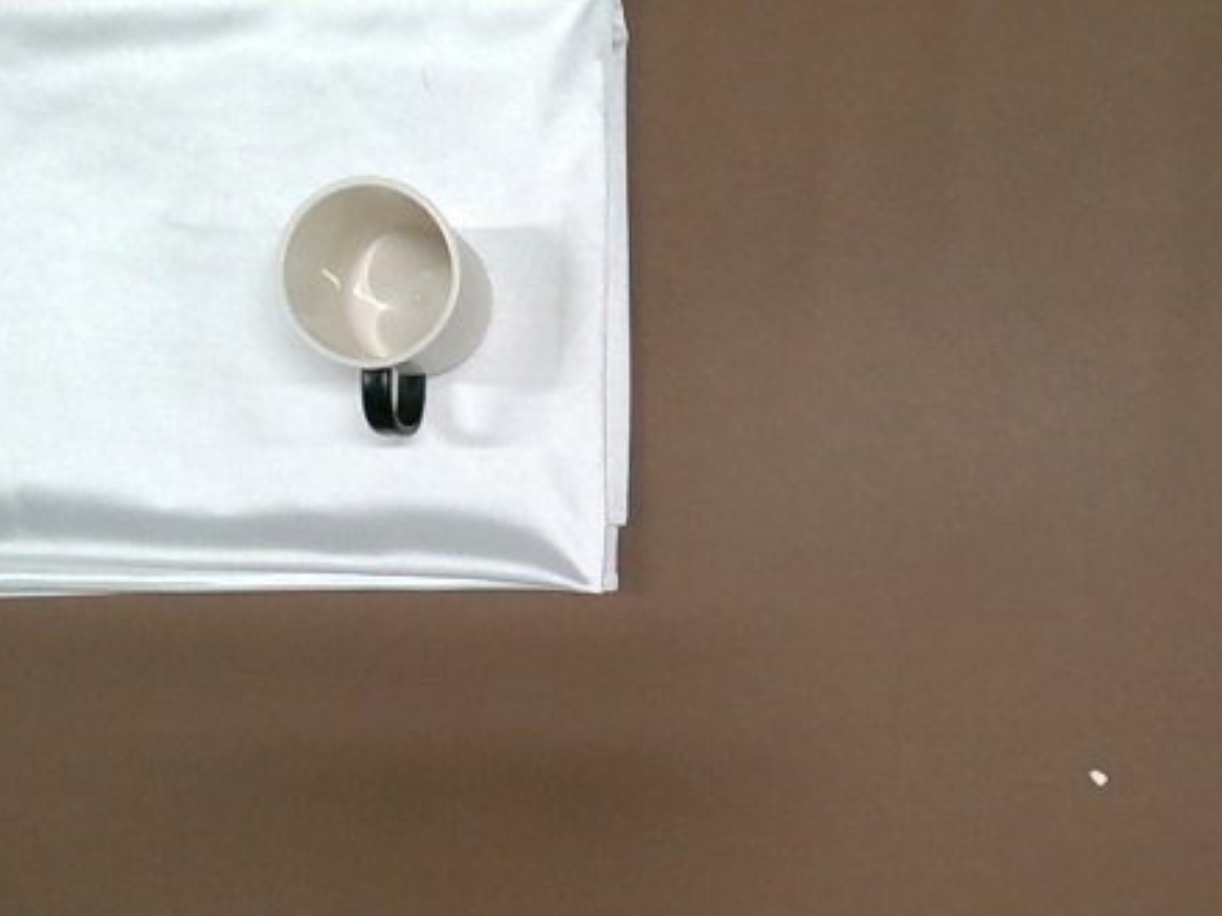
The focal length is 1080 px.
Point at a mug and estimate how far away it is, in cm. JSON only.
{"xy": [388, 293], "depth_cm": 62.0}
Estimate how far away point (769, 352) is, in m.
0.617
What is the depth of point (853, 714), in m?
0.624
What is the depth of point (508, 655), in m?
0.628
